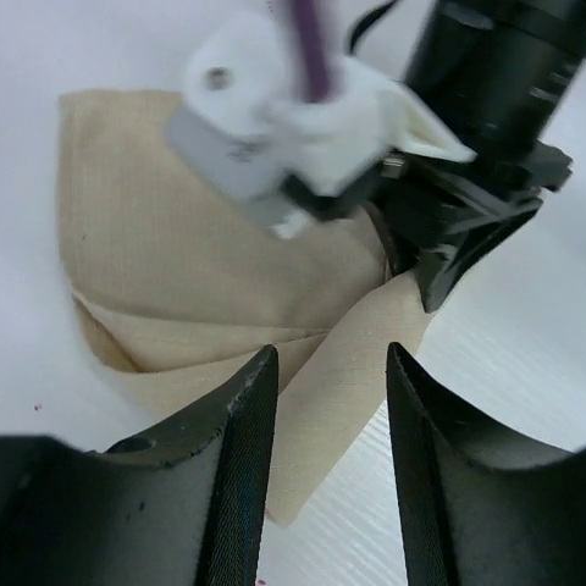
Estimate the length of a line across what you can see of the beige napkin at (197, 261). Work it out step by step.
Actual size: about 23.2 cm
Edge pixels: (61, 142), (372, 413)
Size in pixels = sqrt((372 - 61)^2 + (413 - 142)^2) = 413 px
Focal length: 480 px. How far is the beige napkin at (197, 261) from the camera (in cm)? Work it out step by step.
Depth = focal length * actual size / size in pixels = 480 * 23.2 / 413 = 27.0 cm
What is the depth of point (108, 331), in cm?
24.9
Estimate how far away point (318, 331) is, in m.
0.265
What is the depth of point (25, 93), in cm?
27.8
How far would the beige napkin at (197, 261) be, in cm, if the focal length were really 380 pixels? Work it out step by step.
Depth = focal length * actual size / size in pixels = 380 * 23.2 / 413 = 21.3 cm
